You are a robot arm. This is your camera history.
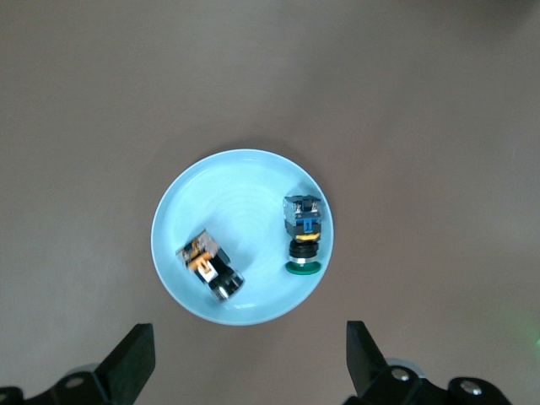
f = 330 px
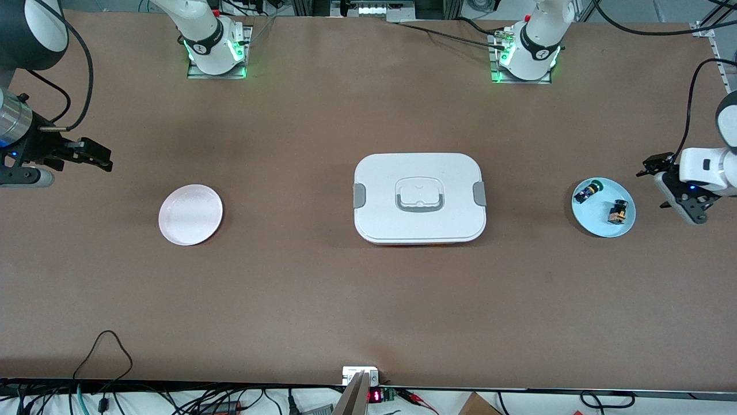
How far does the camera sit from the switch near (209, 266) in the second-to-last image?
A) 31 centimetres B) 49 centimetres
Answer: A
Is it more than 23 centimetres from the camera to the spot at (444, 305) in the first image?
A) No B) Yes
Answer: B
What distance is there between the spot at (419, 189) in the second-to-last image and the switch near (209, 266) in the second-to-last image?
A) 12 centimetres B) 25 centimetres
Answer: B
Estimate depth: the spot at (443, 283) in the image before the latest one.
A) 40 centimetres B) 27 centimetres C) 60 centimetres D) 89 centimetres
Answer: A
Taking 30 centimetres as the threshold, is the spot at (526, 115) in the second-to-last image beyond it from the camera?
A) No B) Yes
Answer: B
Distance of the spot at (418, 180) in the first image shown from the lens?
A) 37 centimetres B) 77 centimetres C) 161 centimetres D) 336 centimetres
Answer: A
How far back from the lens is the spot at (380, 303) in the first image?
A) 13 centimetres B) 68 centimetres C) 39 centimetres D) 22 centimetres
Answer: C
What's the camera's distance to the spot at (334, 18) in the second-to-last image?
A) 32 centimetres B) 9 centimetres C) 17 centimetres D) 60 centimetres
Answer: A
